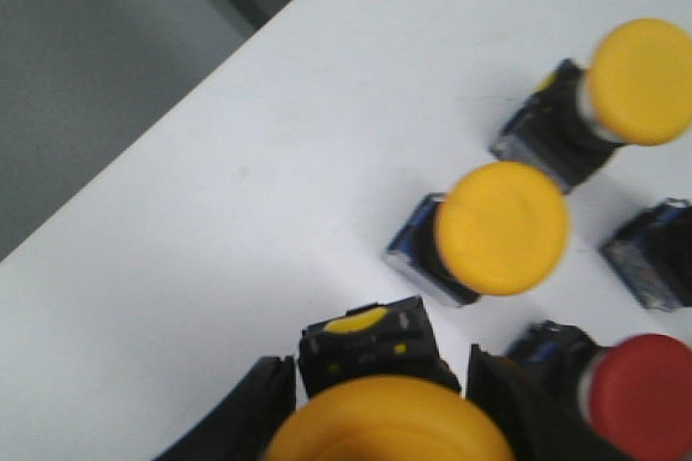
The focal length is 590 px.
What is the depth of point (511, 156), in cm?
23.3
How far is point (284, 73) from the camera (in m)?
0.23
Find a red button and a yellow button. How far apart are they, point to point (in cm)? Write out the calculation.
Red button: at (650, 396), depth ≈ 16.5 cm
Yellow button: at (648, 72), depth ≈ 17.2 cm
Gap across the image ≈ 9.2 cm
Depth gap = 17.2 − 16.5 = 0.7 cm
Straight-line distance = √(gap across the image² + depth gap²) = √(9.2² + 0.7²) = 9.2 cm
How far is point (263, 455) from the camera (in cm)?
9.7
